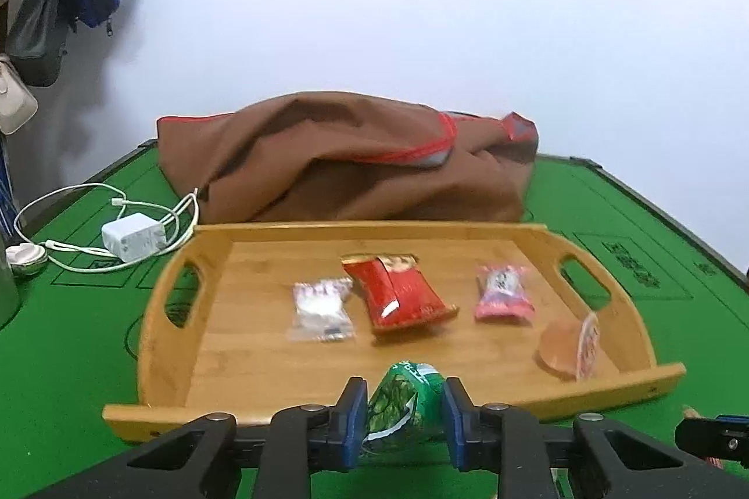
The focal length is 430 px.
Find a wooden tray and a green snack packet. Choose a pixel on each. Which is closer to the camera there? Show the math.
Wooden tray: pixel (230, 358), depth ~ 27.2 cm
Green snack packet: pixel (404, 413), depth ~ 14.1 cm
Compare the depths: 14.1 < 27.2
Answer: green snack packet
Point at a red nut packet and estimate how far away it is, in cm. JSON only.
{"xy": [401, 298], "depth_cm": 30.2}
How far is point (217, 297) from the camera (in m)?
0.329
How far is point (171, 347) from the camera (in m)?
0.251
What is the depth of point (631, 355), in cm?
29.1
